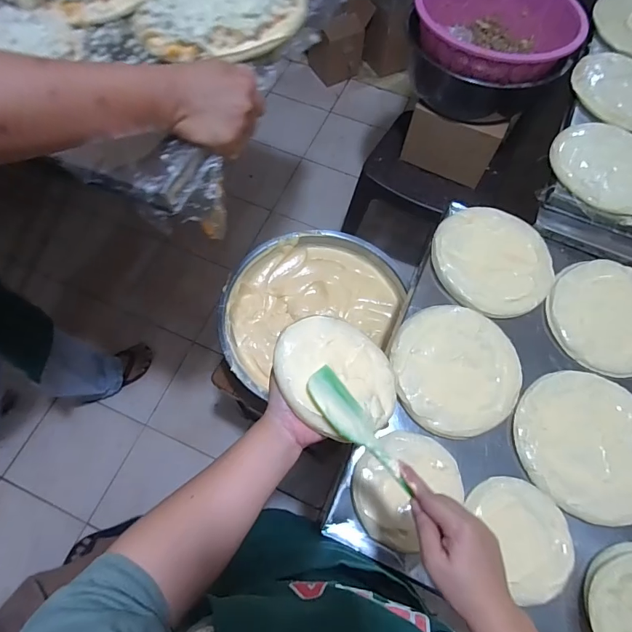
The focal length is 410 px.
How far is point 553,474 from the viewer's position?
1.913 feet

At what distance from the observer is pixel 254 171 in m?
1.655

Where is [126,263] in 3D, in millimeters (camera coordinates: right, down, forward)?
(-699, -194, 1507)

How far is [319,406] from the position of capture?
0.403m

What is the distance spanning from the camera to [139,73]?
0.369 metres

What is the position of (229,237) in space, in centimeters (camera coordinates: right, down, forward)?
(-35.5, -32.2, 167.2)

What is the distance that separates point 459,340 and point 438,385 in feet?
0.249

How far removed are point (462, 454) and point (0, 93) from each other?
64.4 cm

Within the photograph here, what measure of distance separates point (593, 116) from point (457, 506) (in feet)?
2.588

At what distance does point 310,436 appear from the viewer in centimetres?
42.3

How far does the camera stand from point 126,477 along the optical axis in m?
1.241

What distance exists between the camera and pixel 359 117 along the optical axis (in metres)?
1.776

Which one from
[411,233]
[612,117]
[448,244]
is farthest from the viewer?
[411,233]

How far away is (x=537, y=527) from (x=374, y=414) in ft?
1.000

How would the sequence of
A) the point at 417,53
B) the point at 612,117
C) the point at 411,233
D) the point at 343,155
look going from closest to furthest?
the point at 612,117 < the point at 417,53 < the point at 411,233 < the point at 343,155

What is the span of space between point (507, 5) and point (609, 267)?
0.732m

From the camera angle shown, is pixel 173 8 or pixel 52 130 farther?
pixel 173 8

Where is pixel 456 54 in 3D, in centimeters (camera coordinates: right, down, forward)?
(29.3, -54.8, 86.0)

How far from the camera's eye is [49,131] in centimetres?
34.3

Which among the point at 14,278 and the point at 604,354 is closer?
the point at 604,354

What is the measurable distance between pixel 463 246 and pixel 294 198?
3.285 feet

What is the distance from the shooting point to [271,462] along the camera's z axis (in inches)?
15.66
